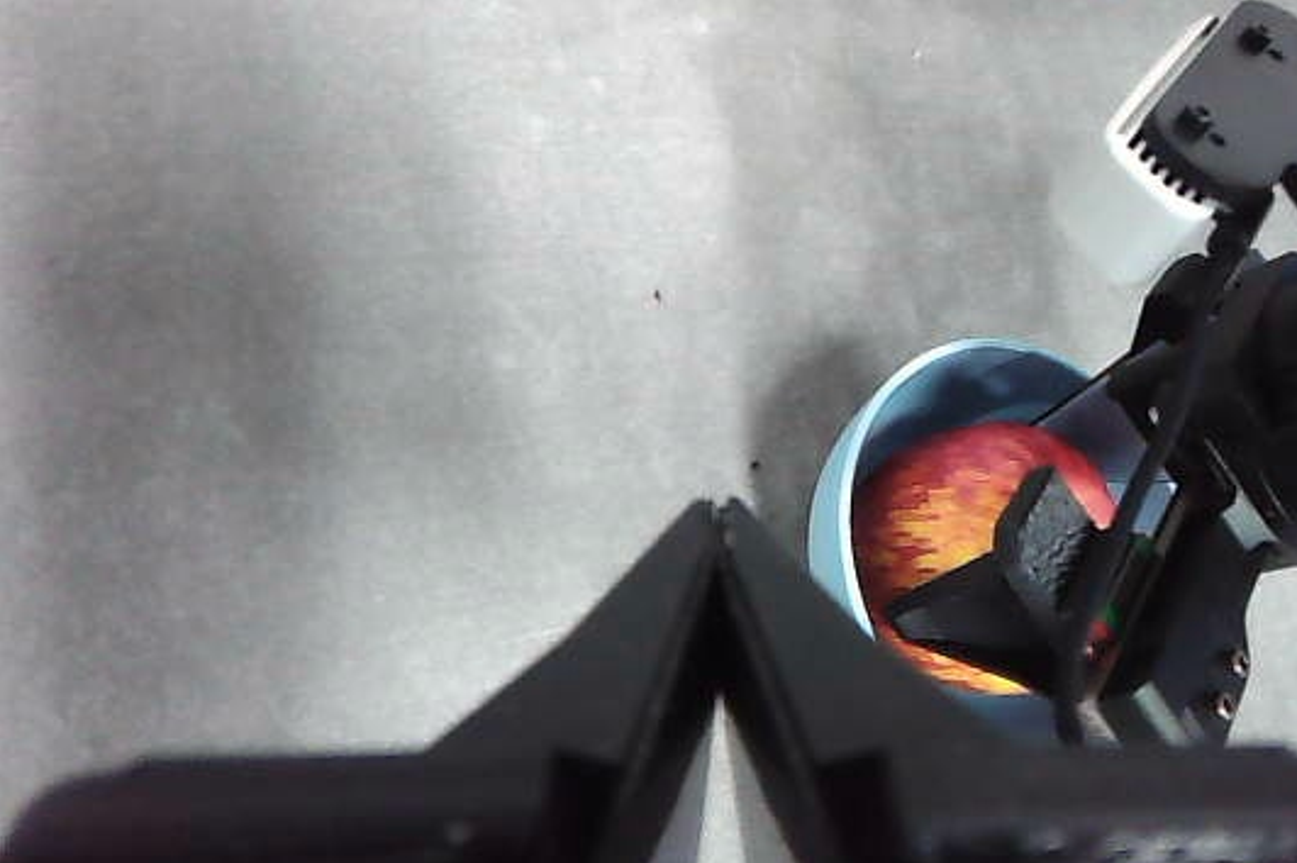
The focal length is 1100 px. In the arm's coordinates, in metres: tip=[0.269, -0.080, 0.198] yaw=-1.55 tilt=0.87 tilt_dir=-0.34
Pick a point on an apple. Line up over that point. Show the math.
Apple: at (964, 508)
Spot straight below the gripper: (439, 723)
Error right in the picture: about 0.120 m
Error up in the picture: about 0.052 m
Picture right, in the arm's axes = (cos(yaw), sin(yaw)) = (cos(-1.55), sin(-1.55)) = (0.021, -1.000)
Picture up, in the arm's axes = (-sin(yaw), cos(yaw)) = (1.000, 0.021)
Move = error right * picture right + error up * picture up = 0.120 * (0.021, -1.000) + 0.052 * (1.000, 0.021) = (0.055, -0.119) m
New position = tip + move = (0.269, -0.080) + (0.055, -0.119) = (0.324, -0.199) m
Distance to move = sqrt(0.055^2 + (-0.119)^2) = 0.131 m
Lined up already (within 0.02 m)? 0.131 >= 0.02, so no
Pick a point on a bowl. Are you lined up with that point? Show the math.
Bowl: at (895, 432)
Spot straight below the gripper: (439, 723)
Error right in the picture: about 0.119 m
Error up in the picture: about 0.081 m
Picture right, in the arm's axes = (cos(yaw), sin(yaw)) = (cos(-1.55), sin(-1.55)) = (0.021, -1.000)
Picture up, in the arm's axes = (-sin(yaw), cos(yaw)) = (1.000, 0.021)
Move = error right * picture right + error up * picture up = 0.119 * (0.021, -1.000) + 0.081 * (1.000, 0.021) = (0.083, -0.117) m
New position = tip + move = (0.269, -0.080) + (0.083, -0.117) = (0.352, -0.197) m
Distance to move = sqrt(0.083^2 + (-0.117)^2) = 0.143 m
Lined up (within 0.02 m)? 0.143 >= 0.02, so no
